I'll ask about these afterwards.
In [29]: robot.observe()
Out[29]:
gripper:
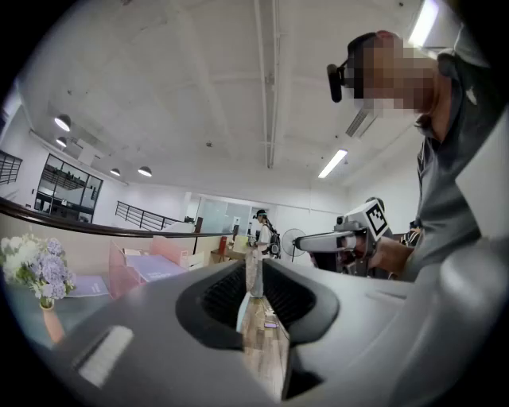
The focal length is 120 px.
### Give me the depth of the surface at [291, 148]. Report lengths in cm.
316 centimetres.

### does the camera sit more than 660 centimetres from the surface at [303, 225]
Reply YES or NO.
NO.

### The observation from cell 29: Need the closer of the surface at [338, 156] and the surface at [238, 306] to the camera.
The surface at [238, 306].

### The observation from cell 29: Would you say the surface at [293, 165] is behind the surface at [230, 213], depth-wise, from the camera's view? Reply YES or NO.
NO.

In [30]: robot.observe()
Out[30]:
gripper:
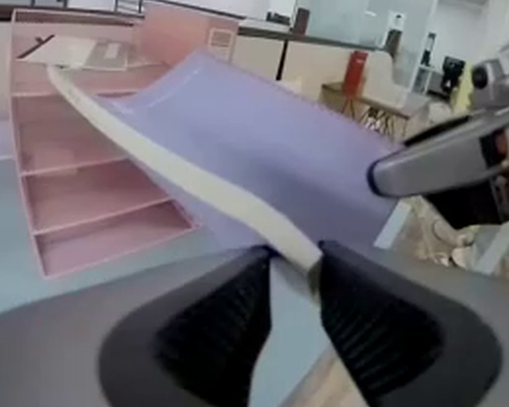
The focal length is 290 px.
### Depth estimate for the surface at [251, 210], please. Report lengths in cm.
11 centimetres.

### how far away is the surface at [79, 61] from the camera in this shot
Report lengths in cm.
33 centimetres.

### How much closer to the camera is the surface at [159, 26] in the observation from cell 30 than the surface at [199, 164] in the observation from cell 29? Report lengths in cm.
392 centimetres.

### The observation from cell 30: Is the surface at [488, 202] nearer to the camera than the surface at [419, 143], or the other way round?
The surface at [419, 143].

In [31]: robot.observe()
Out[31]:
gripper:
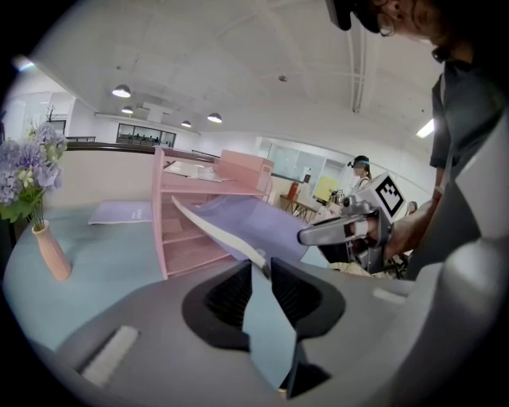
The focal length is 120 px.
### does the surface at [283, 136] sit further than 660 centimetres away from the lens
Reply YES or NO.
NO.

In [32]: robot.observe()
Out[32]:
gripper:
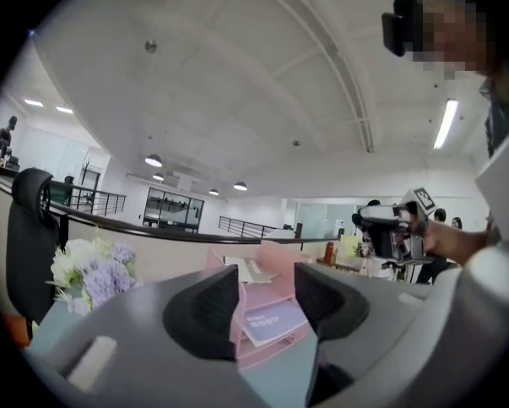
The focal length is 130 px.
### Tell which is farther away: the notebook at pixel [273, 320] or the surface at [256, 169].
The surface at [256, 169].

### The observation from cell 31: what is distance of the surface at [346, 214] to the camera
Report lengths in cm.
19 centimetres.

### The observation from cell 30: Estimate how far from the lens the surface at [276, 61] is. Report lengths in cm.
129 centimetres.

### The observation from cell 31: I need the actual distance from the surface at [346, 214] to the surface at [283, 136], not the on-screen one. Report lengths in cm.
412 centimetres.

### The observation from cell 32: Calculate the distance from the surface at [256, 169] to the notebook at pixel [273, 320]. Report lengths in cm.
550 centimetres.

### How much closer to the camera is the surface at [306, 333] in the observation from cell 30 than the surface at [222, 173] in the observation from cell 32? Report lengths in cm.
569 centimetres.

